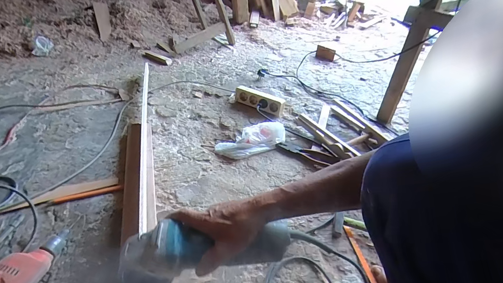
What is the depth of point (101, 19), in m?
1.475
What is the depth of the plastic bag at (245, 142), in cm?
82.3
